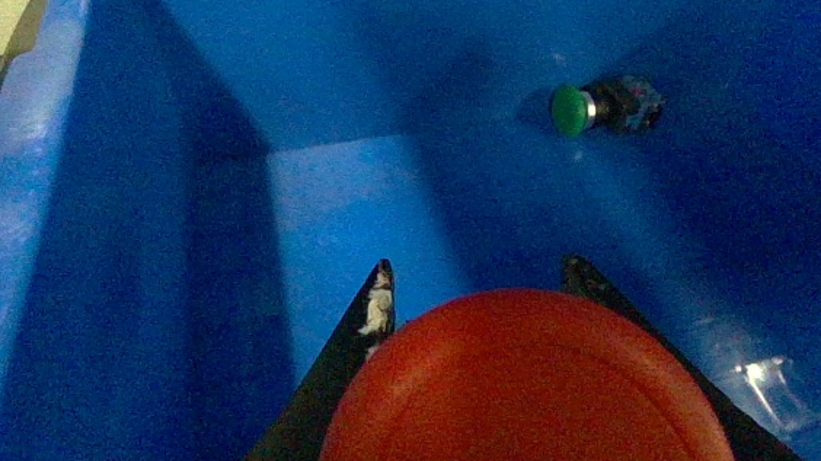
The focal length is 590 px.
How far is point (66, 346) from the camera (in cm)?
15.4
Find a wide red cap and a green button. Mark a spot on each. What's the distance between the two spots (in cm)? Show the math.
Wide red cap: at (532, 403), depth: about 6.1 cm
Green button: at (604, 106), depth: about 41.8 cm
Gap in the image plane: about 12.7 cm
Depth gap = 41.8 - 6.1 = 35.7 cm
Distance = sqrt(gap in the image plane^2 + depth gap^2) = sqrt(12.7^2 + 35.7^2) = 37.9 cm
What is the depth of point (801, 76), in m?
0.422
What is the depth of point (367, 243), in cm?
35.5
